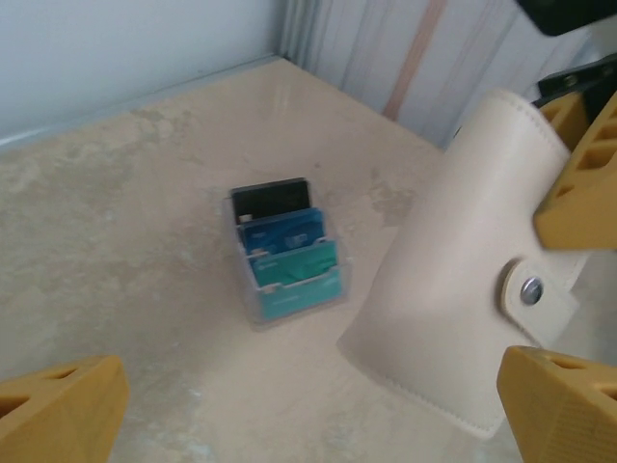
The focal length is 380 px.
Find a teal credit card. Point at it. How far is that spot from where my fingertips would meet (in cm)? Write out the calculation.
Where the fingertips would meet: at (307, 366), depth ≈ 9.4 cm
Teal credit card: at (290, 267), depth ≈ 36.0 cm
Ahead = object depth − fingertip depth = 36.0 − 9.4 = 26.6 cm
Right of the fingertips ≈ -1.4 cm
Down from the fingertips ≈ 0.3 cm
Straight-line distance = √(ahead² + right² + down²) = √(26.6² + (-1.4)² + 0.3²) = 26.6 cm
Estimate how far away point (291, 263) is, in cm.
36.1
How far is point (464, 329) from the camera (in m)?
0.125
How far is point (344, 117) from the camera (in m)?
0.650
